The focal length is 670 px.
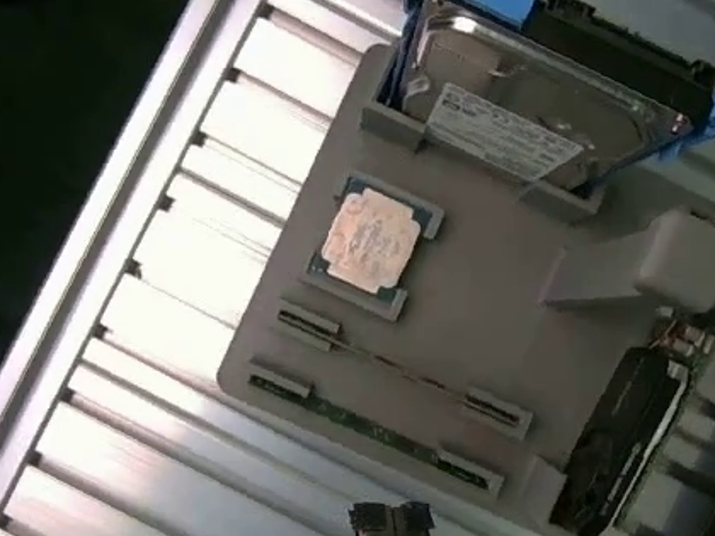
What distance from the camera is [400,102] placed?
0.325 meters

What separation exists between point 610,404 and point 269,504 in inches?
7.41

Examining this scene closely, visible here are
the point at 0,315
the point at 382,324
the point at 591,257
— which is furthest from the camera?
the point at 0,315

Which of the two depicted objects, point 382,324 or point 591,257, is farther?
point 382,324

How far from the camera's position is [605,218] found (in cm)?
36.7

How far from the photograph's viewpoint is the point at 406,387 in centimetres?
35.8

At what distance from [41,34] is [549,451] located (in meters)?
1.177

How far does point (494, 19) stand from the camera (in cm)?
22.2

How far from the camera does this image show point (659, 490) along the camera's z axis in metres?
0.367

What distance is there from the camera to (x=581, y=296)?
307 mm

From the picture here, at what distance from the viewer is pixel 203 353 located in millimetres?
367

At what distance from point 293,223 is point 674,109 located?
199 millimetres

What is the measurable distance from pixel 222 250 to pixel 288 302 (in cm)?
5.8

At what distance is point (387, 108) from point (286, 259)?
0.311 ft

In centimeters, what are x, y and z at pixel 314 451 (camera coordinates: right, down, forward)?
(-2.4, 10.2, 36.4)

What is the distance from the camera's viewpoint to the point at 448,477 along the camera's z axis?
1.114 feet

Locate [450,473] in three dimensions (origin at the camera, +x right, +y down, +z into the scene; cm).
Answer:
(4.8, 10.6, 33.7)

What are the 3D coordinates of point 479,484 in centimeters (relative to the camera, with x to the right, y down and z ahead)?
(6.3, 11.2, 33.9)

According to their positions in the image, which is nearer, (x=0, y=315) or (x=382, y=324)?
(x=382, y=324)

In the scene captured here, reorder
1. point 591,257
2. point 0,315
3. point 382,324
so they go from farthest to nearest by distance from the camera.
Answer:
point 0,315, point 382,324, point 591,257

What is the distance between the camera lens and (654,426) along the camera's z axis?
0.946 ft

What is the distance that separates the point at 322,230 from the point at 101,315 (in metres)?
0.132

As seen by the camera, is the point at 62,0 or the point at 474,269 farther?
the point at 62,0
